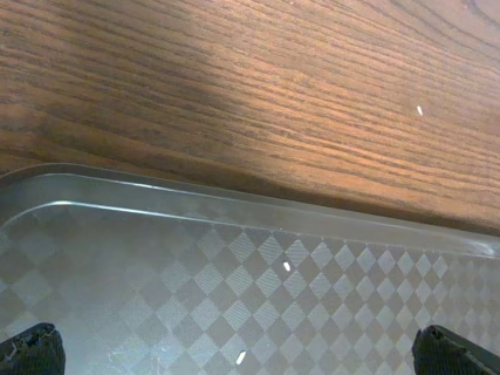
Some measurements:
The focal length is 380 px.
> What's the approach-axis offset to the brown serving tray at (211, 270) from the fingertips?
Approx. 94 millimeters.
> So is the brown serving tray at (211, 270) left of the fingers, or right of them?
Pretty sure it's left.
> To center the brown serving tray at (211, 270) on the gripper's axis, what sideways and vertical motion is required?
You'd move 13 millimeters left and 42 millimeters down.
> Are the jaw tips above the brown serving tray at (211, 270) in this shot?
No.
